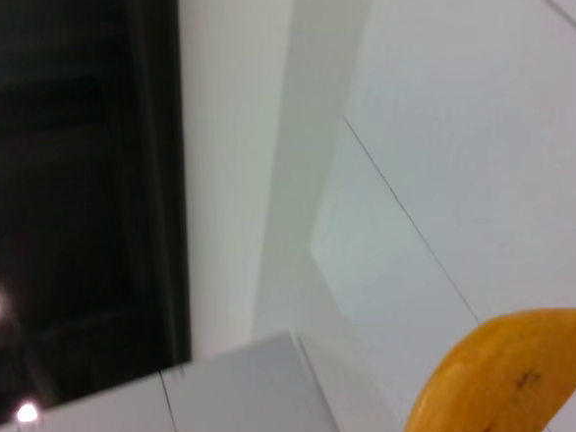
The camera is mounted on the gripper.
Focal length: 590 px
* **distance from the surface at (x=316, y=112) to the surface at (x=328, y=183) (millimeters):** 134
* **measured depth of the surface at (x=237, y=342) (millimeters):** 2250
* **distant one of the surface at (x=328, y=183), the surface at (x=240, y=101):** surface at (x=240, y=101)
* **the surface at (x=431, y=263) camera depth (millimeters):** 847
